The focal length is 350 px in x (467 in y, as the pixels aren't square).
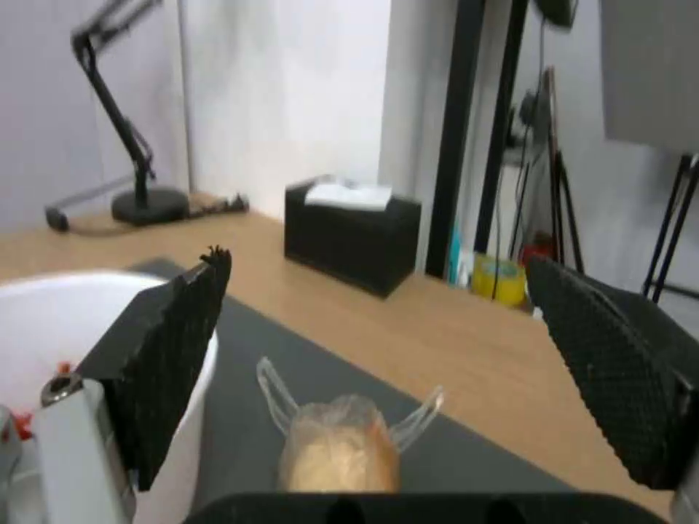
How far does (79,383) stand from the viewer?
0.070 metres

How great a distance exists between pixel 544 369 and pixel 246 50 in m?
0.709

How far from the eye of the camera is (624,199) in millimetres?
2157

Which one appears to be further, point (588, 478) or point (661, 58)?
point (661, 58)

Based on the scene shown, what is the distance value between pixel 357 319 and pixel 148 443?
1.333ft

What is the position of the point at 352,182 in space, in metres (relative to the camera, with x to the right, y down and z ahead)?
(0.007, -0.112, 0.674)

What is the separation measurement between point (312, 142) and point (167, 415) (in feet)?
2.138

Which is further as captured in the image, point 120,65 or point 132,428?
point 120,65

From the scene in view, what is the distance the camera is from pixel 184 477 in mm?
233

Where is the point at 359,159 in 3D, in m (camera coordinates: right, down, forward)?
(0.020, -0.141, 0.657)

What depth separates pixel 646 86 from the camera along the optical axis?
1.239 metres

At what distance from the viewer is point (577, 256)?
92.40 inches

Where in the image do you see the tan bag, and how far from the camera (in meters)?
(338, 450), 0.252 meters

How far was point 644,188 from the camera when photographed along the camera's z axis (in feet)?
6.860

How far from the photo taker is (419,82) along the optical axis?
0.739 metres

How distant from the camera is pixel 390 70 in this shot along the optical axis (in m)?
0.626

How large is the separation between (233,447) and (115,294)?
0.489 ft

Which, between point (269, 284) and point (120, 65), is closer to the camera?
point (269, 284)
